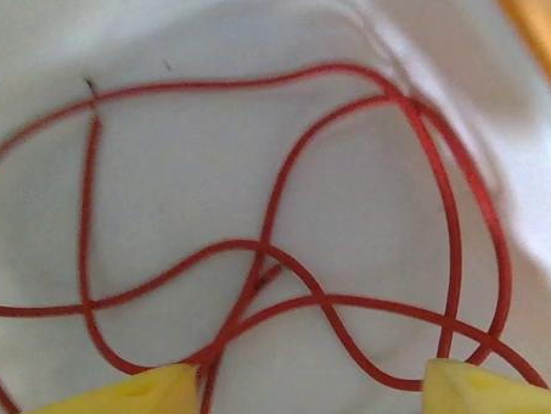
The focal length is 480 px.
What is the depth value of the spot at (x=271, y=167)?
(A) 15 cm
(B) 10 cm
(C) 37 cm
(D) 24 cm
A
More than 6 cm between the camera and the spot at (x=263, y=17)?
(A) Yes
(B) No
A
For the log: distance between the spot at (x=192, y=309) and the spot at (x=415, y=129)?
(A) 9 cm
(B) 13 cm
A
